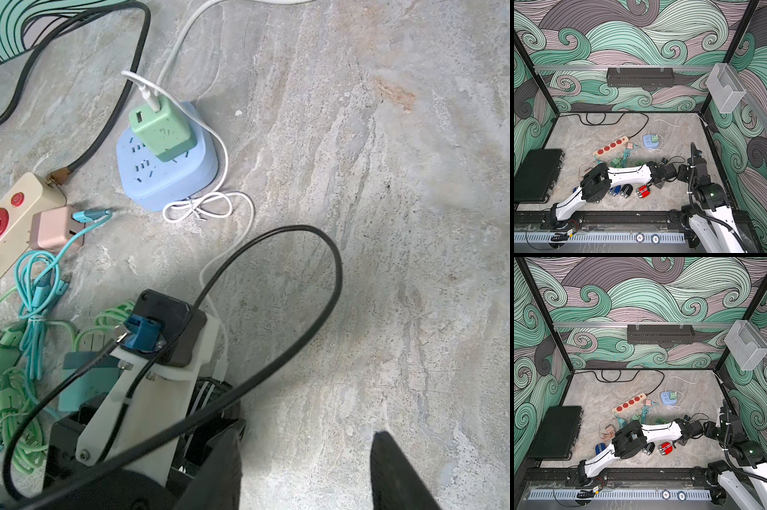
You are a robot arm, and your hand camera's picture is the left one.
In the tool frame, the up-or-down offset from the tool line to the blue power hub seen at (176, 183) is 1.3 cm up.
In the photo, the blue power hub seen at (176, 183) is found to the left of the gripper.
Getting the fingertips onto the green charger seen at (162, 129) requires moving 13.1 cm to the left, 6.3 cm up and 25.7 cm forward.
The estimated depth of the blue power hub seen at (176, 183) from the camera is 32.9 cm.
